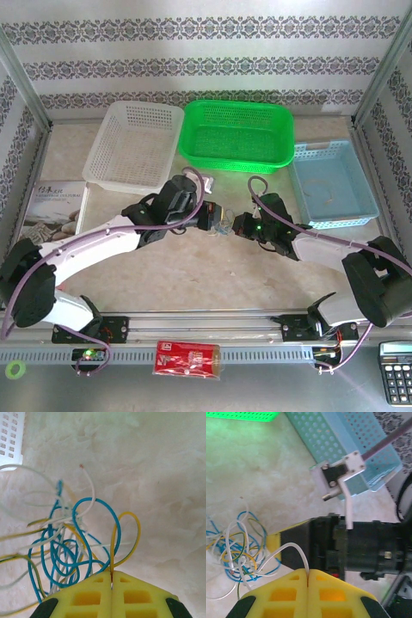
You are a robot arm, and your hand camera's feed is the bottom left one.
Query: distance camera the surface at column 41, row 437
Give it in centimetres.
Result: Maybe 25.4 cm.
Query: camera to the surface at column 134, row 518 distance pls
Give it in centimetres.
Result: Its depth is about 14.0 cm.
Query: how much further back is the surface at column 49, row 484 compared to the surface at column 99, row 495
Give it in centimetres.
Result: That's about 6.0 cm.
